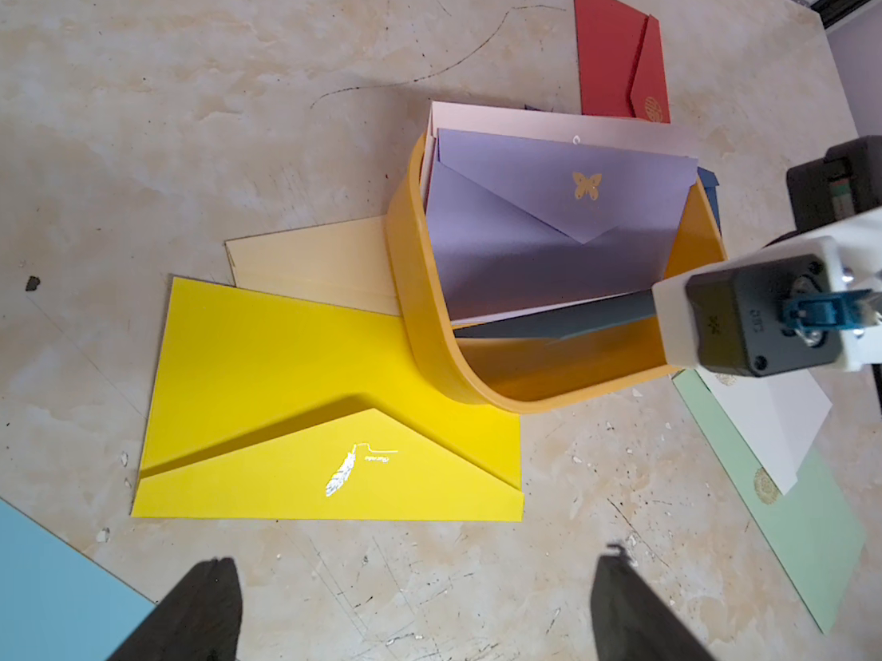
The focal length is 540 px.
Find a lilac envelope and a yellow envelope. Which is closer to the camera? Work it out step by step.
Lilac envelope: at (538, 245), depth ≈ 33.7 cm
Yellow envelope: at (298, 421), depth ≈ 29.1 cm
Comparison: 29.1 < 33.7
Closer to the camera: yellow envelope
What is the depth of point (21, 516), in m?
0.23
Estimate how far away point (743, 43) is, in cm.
61.6
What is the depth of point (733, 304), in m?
0.17
